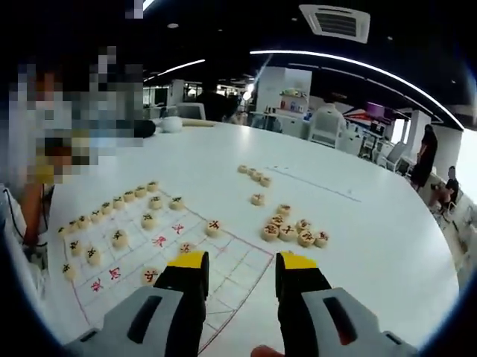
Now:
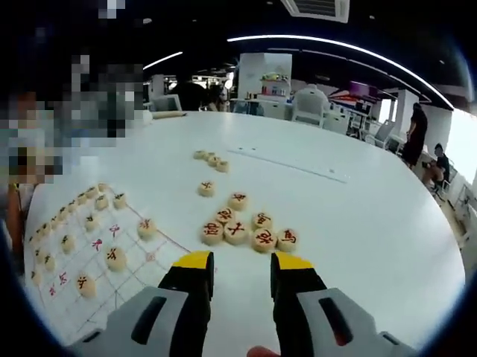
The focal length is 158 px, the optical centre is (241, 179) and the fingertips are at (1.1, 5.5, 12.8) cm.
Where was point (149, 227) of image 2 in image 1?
[219, 228]
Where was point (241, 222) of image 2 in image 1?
[291, 225]
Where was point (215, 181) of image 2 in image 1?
[264, 194]
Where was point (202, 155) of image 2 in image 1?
[245, 170]
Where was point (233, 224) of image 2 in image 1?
[285, 226]
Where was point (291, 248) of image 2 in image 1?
[325, 244]
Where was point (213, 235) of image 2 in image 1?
[273, 234]
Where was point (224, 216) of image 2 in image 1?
[278, 221]
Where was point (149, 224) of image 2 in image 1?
[218, 225]
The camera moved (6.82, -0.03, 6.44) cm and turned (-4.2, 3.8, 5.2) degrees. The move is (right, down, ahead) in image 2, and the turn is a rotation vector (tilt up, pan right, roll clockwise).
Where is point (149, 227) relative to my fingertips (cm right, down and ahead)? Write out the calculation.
Same point in image 1: (219, 228)
Lens distortion: too large to triangulate
Depth ≈ 15.7 cm
Right of the camera ≈ -10.9 cm
Down from the camera ≈ 5.7 cm
Offset = (right, down, depth) - fingertips = (-10.9, 5.7, 15.7) - (1.1, 5.5, 12.8) = (-12.0, 0.2, 2.9) cm
Between the fingers? no
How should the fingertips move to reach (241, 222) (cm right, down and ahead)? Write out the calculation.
Same point in image 1: (291, 225)
Lens distortion: too large to triangulate
Depth ≈ 17.6 cm
Right of the camera ≈ 0.0 cm
Down from the camera ≈ 5.0 cm
Offset = (right, down, depth) - fingertips = (0.0, 5.0, 17.6) - (1.1, 5.5, 12.8) = (-1.1, -0.5, 4.8) cm
Between the fingers? no
